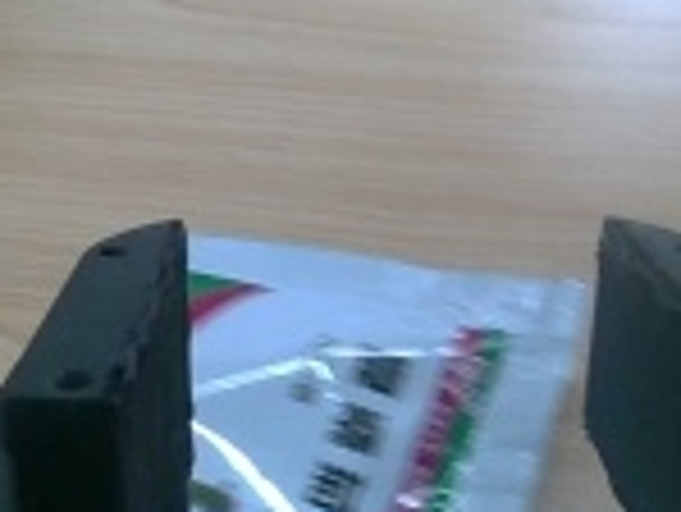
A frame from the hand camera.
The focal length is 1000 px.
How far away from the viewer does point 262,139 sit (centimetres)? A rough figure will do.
approx. 20 centimetres
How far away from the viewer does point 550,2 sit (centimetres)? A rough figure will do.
approx. 22 centimetres
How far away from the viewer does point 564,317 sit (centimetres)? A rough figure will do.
approx. 15 centimetres
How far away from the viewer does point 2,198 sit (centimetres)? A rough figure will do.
approx. 20 centimetres
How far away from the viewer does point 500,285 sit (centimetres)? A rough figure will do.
approx. 16 centimetres
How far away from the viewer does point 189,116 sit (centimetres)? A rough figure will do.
approx. 21 centimetres
